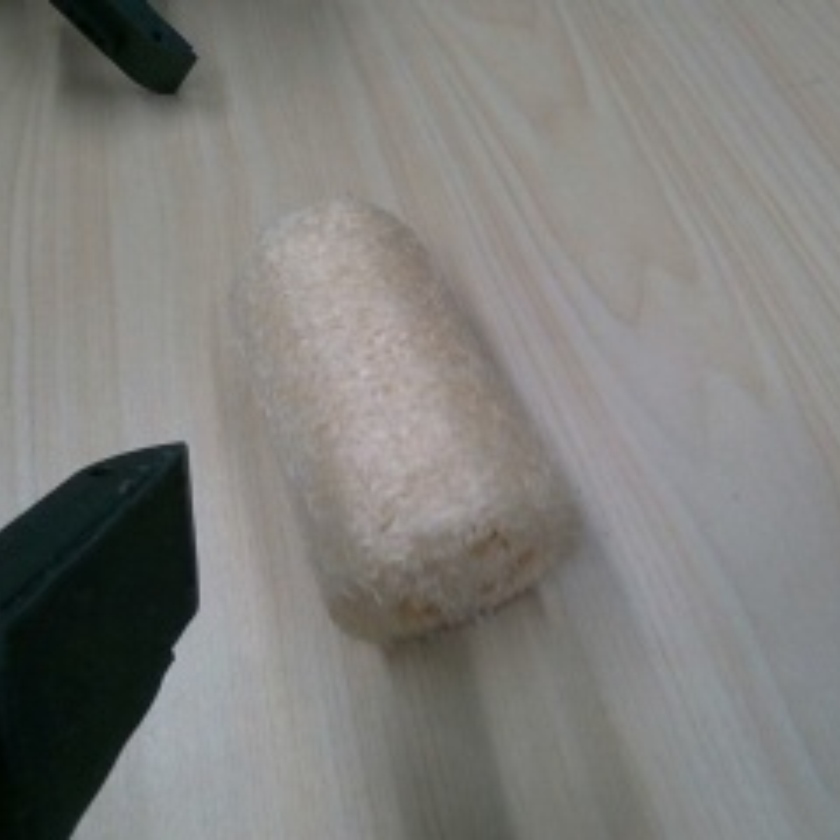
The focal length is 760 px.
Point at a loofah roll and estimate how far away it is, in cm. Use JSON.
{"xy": [425, 481], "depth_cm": 12.2}
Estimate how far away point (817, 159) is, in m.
0.229
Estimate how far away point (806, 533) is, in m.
0.167
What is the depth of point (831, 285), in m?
0.204
